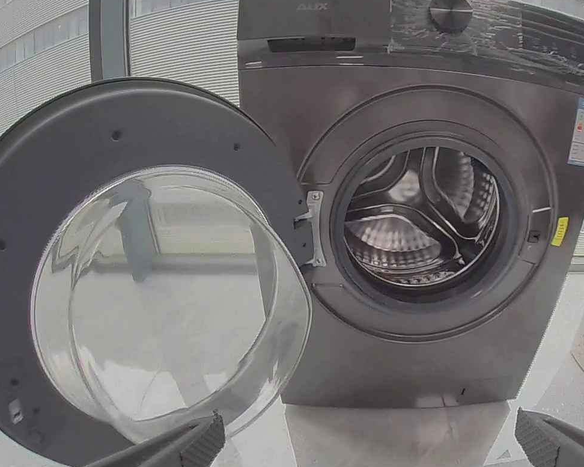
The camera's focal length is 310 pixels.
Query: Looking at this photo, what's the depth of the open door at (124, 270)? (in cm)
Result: about 29.1 centimetres
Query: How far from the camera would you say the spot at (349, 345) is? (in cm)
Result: about 59.2 centimetres
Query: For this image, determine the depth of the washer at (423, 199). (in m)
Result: about 0.739 metres
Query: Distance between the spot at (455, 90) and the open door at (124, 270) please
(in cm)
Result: about 46.6 centimetres
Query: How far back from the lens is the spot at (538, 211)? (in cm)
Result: about 42.2 centimetres
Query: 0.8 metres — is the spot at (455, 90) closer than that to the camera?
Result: yep
